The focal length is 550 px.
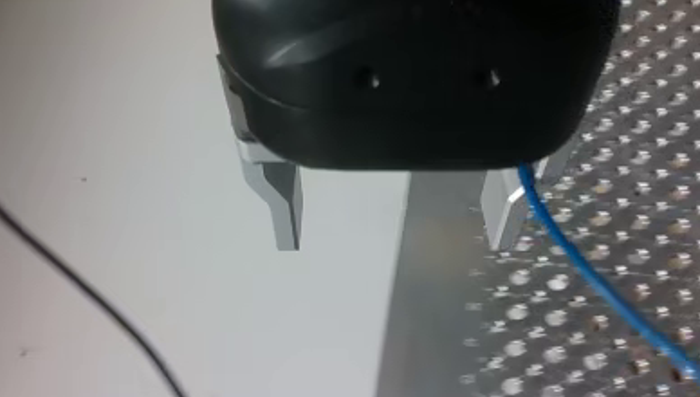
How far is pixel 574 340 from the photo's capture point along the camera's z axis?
28.9cm

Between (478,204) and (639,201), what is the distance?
3.45 inches

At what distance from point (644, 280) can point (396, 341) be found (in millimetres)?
138

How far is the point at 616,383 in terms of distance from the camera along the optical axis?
27.7cm

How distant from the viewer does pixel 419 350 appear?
306mm

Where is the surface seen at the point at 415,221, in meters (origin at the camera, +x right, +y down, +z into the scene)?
(0.040, 0.014, 0.335)

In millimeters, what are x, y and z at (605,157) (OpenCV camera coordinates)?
(149, -24, 322)

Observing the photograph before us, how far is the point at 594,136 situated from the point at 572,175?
2.9 centimetres

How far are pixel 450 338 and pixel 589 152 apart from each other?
0.14 meters

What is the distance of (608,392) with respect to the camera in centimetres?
27.6

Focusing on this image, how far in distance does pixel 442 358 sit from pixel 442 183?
0.347 ft

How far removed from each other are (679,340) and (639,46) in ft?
0.59

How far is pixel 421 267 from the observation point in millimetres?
324

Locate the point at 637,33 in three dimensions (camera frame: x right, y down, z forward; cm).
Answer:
(18.0, -10.3, 34.7)

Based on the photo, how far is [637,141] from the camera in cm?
32.1

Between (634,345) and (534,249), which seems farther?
(534,249)

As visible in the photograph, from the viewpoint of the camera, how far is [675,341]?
278 millimetres

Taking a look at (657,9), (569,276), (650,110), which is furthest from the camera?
(657,9)

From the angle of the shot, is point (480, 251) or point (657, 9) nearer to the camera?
point (480, 251)

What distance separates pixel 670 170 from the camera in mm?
311

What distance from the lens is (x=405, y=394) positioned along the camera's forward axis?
0.30 m

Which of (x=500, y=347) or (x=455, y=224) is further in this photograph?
(x=455, y=224)

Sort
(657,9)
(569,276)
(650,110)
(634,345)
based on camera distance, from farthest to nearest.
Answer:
1. (657,9)
2. (650,110)
3. (569,276)
4. (634,345)
